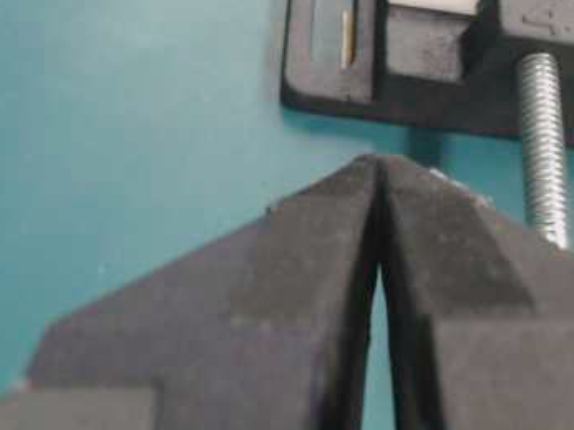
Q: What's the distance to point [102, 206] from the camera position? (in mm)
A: 342 millimetres
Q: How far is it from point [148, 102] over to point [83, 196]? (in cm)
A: 4.5 centimetres
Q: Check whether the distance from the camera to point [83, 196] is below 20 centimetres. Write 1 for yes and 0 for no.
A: 0
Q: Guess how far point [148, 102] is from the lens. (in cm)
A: 36.8 centimetres
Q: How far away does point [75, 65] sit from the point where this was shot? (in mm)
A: 373 millimetres
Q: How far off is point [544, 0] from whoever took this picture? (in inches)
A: 13.5 inches
